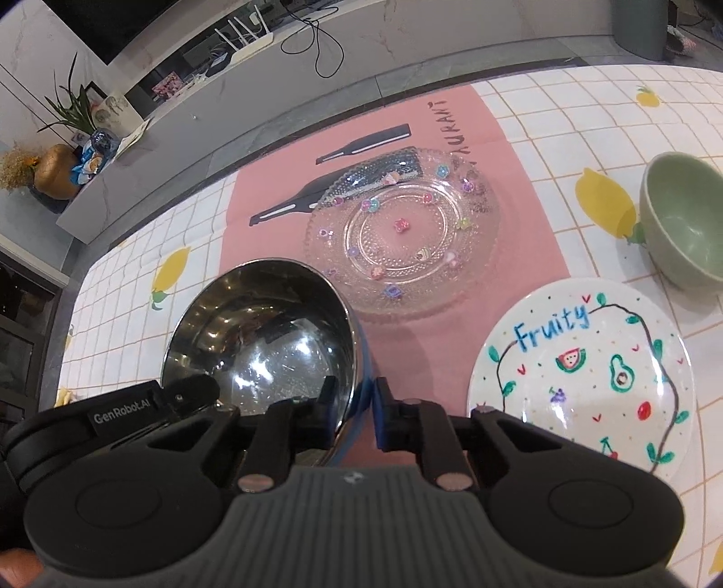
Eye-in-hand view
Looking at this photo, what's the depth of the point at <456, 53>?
96.3 cm

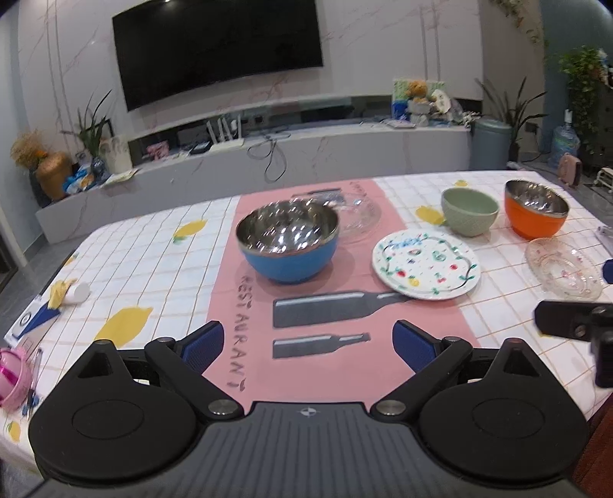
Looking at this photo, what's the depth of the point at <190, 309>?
33.1 cm

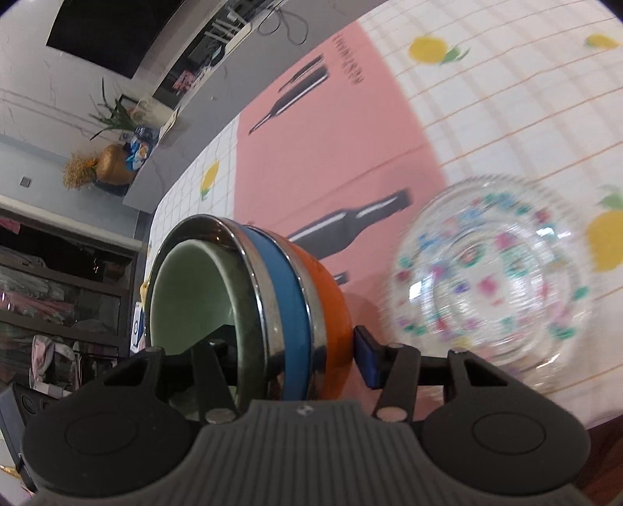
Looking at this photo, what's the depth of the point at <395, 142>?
23.6 cm

